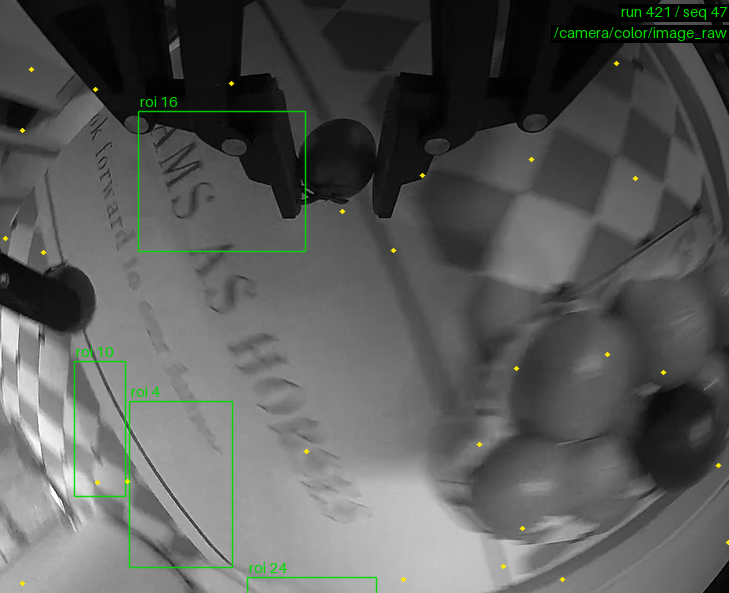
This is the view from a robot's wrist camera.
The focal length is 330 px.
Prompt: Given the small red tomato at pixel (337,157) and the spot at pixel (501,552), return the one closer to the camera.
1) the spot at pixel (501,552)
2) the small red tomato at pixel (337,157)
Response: 2

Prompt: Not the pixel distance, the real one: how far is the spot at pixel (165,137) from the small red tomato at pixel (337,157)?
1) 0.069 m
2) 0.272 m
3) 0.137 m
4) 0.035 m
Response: 3

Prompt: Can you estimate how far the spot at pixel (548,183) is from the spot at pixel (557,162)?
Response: 0.015 m

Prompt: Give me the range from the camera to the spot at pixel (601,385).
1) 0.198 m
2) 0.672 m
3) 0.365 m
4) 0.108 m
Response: 4

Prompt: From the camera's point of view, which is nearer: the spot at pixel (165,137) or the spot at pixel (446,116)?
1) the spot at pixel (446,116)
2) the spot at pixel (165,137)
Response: 1

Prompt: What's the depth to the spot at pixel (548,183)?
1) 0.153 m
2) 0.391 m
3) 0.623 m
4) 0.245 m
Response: 1

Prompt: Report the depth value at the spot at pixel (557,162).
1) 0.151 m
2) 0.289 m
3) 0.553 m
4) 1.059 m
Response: 1

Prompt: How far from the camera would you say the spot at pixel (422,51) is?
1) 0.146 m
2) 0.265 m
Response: 1

